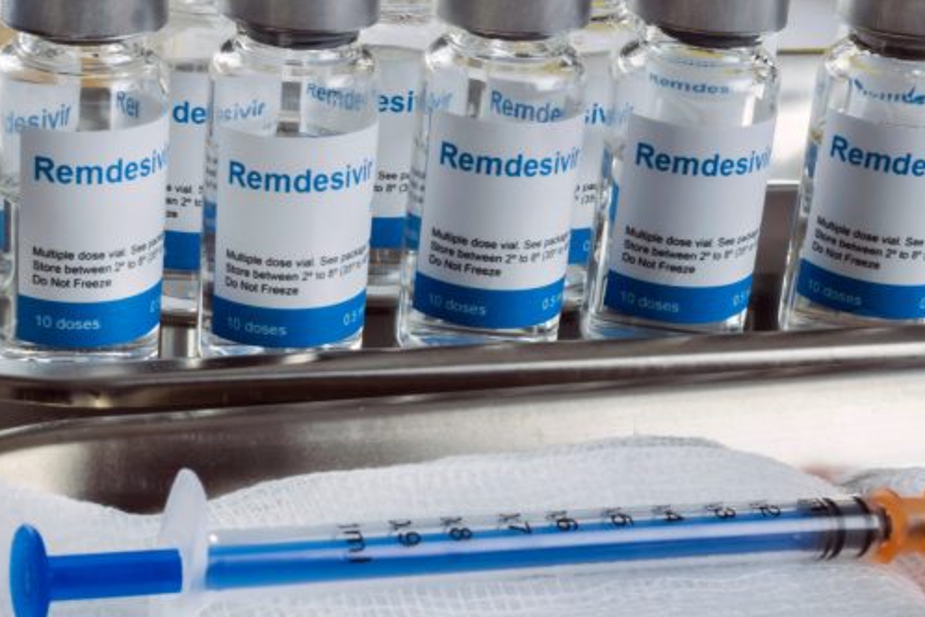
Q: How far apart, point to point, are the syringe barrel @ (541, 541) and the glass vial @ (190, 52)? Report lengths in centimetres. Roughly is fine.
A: 10 centimetres
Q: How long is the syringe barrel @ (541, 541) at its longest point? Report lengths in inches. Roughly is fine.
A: 3 inches
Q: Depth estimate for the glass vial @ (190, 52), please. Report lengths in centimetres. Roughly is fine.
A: 40 centimetres
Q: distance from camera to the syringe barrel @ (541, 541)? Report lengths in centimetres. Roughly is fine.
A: 33 centimetres
